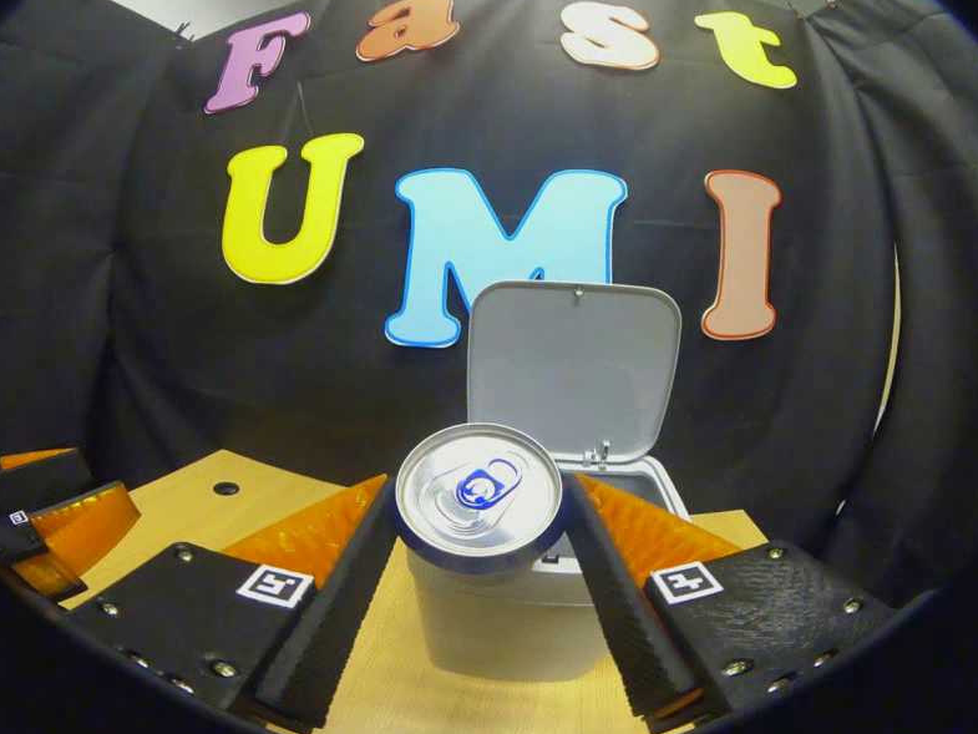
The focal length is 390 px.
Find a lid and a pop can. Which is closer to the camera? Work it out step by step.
Lid: pixel (571, 340), depth ≈ 33.6 cm
Pop can: pixel (477, 477), depth ≈ 12.8 cm
Comparison: 12.8 < 33.6
Answer: pop can
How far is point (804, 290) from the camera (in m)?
0.51
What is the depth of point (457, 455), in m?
0.14
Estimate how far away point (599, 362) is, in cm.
33.5
